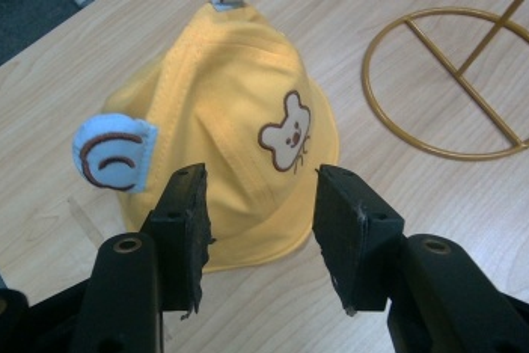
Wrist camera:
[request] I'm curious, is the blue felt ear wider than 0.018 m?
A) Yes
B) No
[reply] A
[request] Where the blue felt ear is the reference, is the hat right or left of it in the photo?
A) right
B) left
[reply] A
